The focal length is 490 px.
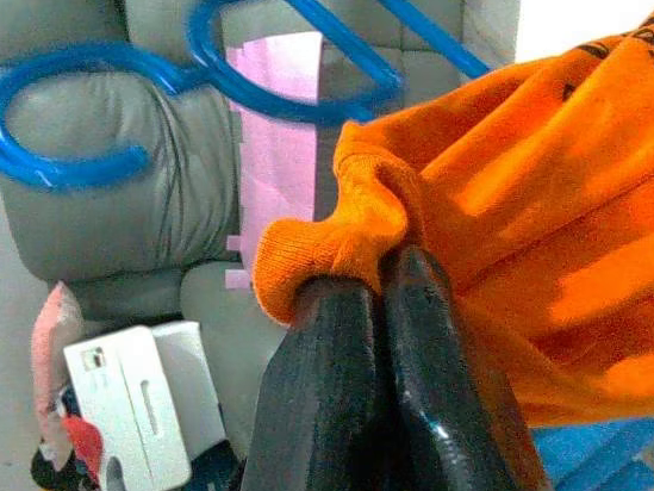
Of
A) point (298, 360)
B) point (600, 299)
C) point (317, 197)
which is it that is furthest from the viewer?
point (317, 197)

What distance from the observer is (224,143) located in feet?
3.721

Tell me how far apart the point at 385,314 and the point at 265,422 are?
0.077ft

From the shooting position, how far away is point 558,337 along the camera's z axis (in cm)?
11.4

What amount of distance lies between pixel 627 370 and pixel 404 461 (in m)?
0.078

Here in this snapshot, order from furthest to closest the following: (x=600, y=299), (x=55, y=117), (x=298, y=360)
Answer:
1. (x=55, y=117)
2. (x=600, y=299)
3. (x=298, y=360)

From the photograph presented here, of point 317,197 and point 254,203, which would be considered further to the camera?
point 254,203

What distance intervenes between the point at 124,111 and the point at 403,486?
1132mm

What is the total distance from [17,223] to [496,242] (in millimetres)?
1166

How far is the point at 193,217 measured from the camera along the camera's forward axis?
1179mm

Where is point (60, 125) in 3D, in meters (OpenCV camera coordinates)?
(-0.543, -0.244, 0.987)

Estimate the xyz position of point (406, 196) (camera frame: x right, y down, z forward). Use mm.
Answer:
(16, -10, 98)

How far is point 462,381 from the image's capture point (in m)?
0.060

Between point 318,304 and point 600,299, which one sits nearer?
point 318,304

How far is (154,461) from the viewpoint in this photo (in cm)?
100.1

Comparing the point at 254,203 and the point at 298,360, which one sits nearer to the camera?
the point at 298,360

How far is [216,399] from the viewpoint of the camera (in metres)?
1.106

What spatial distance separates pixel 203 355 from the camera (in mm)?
1114

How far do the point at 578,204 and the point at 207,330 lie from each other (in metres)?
1.074

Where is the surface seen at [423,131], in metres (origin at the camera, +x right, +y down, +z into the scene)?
(0.026, -0.031, 0.130)

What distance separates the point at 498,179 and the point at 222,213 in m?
1.119

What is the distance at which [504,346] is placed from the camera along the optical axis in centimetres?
10.1

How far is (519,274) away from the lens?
0.116 meters
